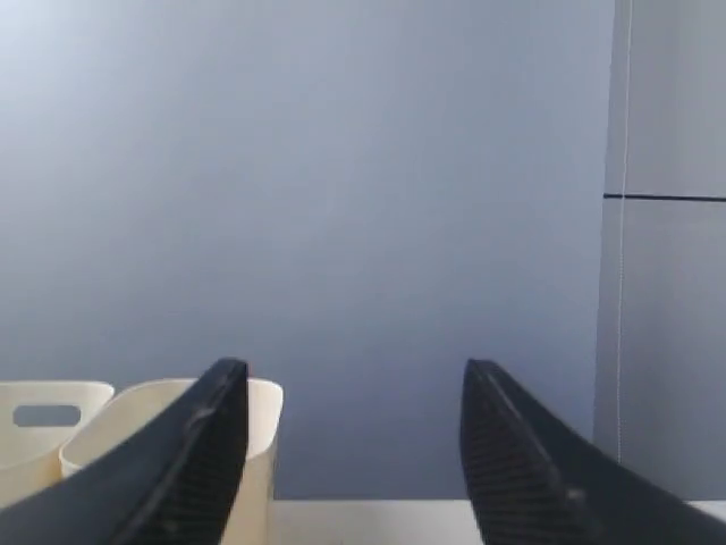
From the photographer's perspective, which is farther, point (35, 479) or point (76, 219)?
point (76, 219)

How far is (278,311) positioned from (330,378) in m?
0.150

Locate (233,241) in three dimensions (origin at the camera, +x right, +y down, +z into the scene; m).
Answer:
(-0.222, -0.012, 0.970)

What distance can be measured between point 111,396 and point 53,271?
44.5cm

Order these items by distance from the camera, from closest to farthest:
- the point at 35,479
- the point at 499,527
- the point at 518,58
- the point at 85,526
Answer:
1. the point at 85,526
2. the point at 499,527
3. the point at 35,479
4. the point at 518,58

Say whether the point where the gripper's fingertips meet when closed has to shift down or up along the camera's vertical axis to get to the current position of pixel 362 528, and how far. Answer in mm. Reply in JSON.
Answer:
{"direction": "down", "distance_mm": 277}

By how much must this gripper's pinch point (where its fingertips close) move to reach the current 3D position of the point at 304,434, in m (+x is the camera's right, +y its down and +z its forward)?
(-0.099, 0.295, 0.868)

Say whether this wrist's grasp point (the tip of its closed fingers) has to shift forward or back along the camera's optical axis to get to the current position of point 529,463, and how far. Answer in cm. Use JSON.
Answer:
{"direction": "back", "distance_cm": 3.7}

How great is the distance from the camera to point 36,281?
3.184 ft

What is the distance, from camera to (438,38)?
3.093 ft

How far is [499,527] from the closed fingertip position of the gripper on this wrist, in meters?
0.037

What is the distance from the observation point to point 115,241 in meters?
0.967

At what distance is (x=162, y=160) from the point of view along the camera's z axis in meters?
0.959

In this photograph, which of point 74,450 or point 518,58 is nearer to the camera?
point 74,450

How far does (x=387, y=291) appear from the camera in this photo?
977mm

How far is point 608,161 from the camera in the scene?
96.5 cm

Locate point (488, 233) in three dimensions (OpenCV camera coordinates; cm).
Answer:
(22.1, -2.6, 96.9)

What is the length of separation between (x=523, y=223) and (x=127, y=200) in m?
0.681

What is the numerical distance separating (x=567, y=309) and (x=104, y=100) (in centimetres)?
86.7

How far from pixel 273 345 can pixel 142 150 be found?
15.89 inches

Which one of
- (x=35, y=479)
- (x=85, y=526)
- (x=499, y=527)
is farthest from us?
(x=35, y=479)

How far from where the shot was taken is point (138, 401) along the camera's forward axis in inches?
25.15

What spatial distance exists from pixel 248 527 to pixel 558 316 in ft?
2.229

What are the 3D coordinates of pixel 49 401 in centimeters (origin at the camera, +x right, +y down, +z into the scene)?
(-36.0, 17.6, 65.2)

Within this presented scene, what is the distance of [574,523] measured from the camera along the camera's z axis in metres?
0.066

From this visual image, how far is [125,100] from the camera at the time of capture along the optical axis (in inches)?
37.47
